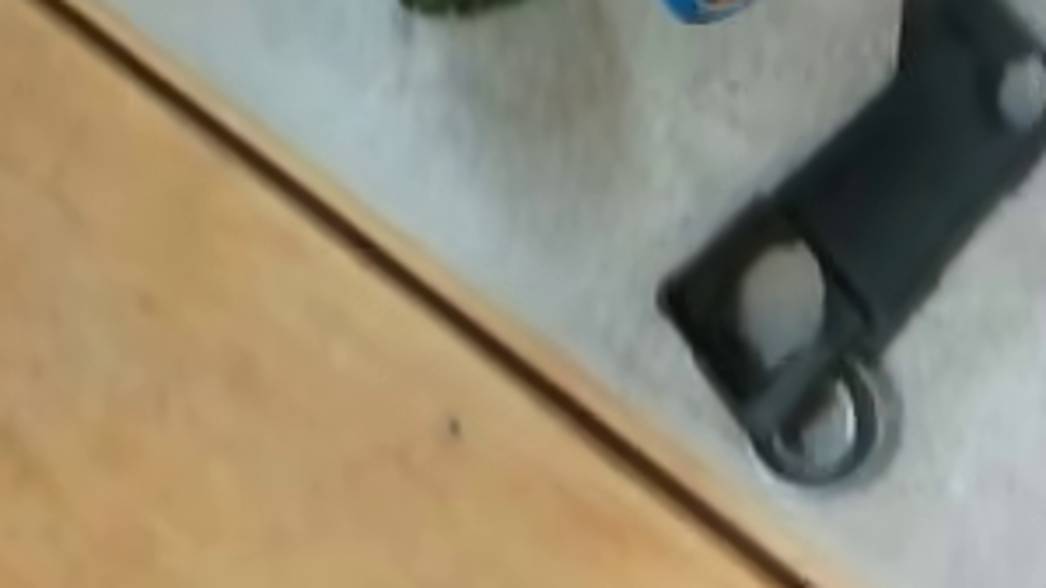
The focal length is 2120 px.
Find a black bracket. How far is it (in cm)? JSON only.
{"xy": [911, 176], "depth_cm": 41.2}
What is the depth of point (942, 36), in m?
0.412
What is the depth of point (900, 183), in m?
0.413
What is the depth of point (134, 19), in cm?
52.7
